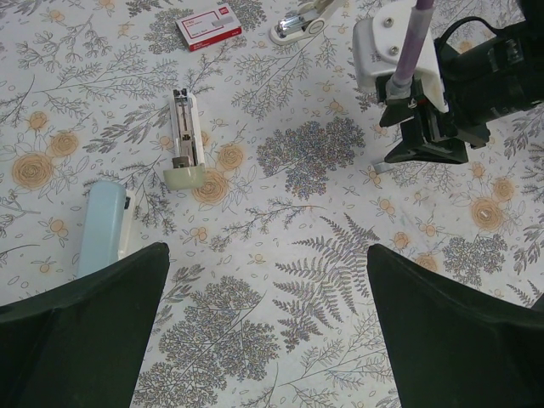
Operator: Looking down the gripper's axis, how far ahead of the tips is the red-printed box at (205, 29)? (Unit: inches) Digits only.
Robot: 12.9
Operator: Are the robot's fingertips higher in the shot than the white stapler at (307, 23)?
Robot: no
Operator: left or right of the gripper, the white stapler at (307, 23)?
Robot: right
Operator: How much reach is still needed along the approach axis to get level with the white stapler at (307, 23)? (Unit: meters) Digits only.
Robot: 0.347
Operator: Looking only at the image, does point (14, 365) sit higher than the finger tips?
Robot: no
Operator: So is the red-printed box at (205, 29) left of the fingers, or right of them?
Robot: left
